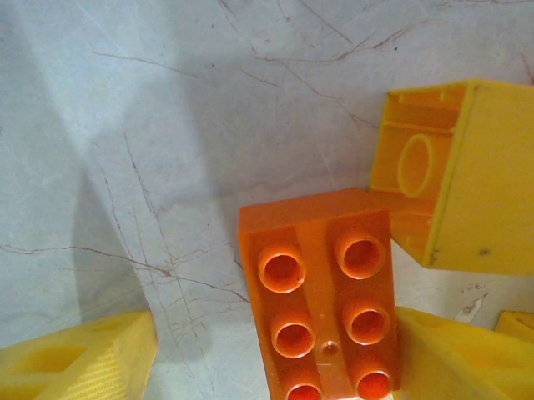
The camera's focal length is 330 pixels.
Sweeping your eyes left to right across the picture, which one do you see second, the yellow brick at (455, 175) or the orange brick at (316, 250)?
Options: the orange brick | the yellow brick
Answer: the yellow brick
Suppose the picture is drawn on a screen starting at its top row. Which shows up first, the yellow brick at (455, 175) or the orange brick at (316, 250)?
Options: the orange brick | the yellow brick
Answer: the yellow brick
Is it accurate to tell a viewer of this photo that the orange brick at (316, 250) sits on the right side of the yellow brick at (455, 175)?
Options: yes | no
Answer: no
